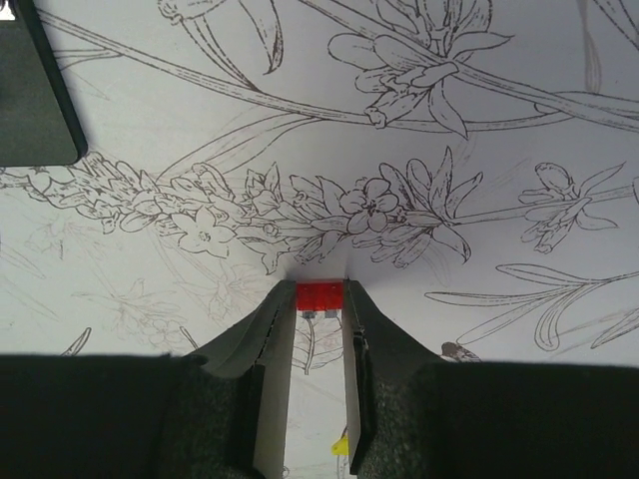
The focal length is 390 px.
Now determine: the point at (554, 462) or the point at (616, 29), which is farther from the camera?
point at (616, 29)
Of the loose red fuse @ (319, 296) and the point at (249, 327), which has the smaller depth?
point at (249, 327)
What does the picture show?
Dark gripper jaws hold a small red piece over a white surface printed with line-drawn flowers, with part of a black object at the top left.
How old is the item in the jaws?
Can't tell from the photo
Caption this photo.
Gripper holding a small red piece
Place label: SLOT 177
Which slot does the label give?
The label gives slot 177.
